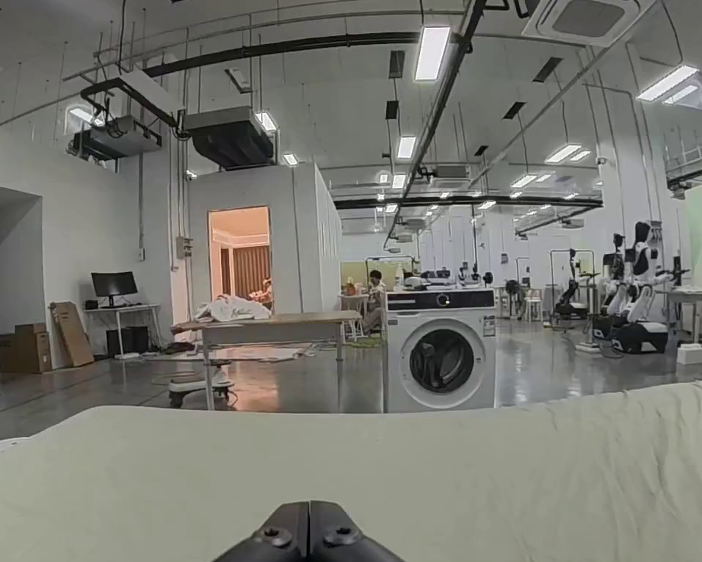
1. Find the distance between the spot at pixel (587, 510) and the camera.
45.7 cm
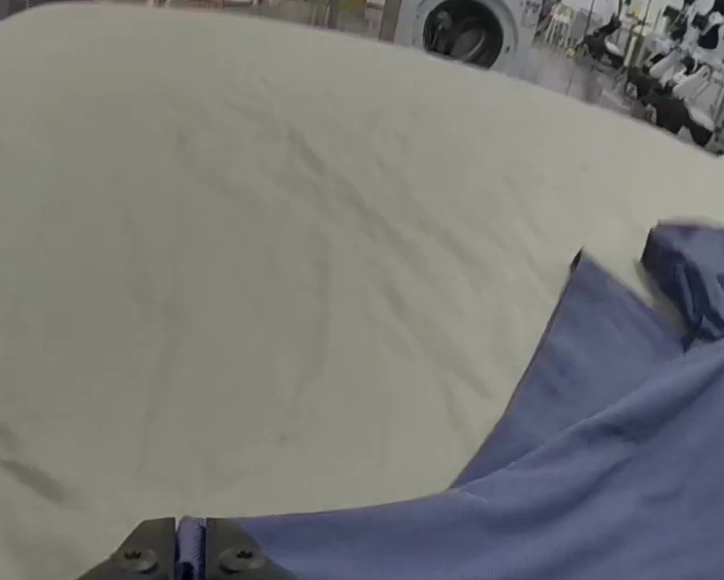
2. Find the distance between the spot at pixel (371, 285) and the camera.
30.5 cm
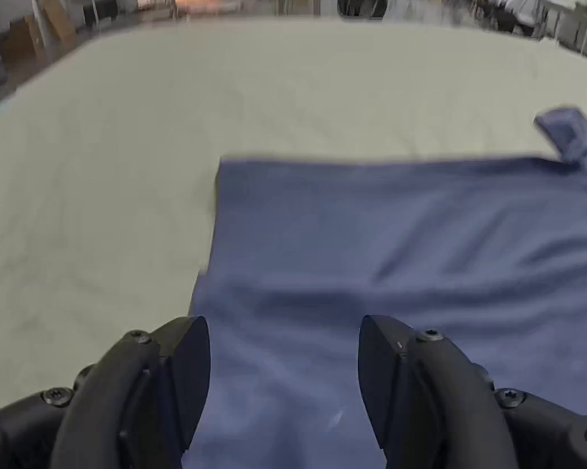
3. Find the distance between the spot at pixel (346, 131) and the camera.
38.4 cm
